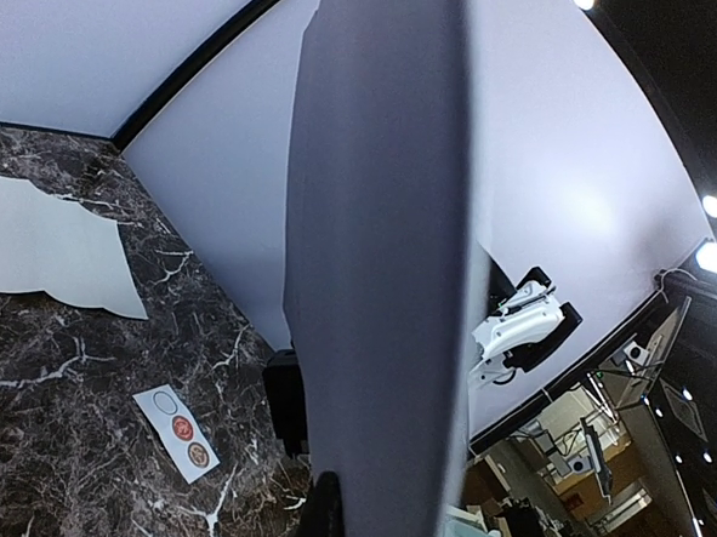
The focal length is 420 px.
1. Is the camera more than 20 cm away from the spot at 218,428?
yes
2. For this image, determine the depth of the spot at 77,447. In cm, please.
28.8 cm
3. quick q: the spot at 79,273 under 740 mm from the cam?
yes
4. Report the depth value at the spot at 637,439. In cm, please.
443.0 cm
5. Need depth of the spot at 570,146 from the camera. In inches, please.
28.9 in
